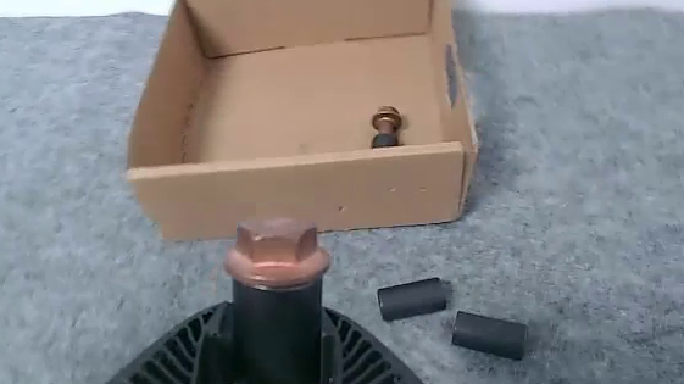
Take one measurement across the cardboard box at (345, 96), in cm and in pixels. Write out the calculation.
Physical size ≈ 20.0 cm
Endpoints: (134, 121), (461, 83)
Apparent size = √((461 - 134)² + (121 - 83)²) = 329 px
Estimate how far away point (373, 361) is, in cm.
10.8
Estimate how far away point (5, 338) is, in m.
0.339
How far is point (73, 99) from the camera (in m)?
0.461
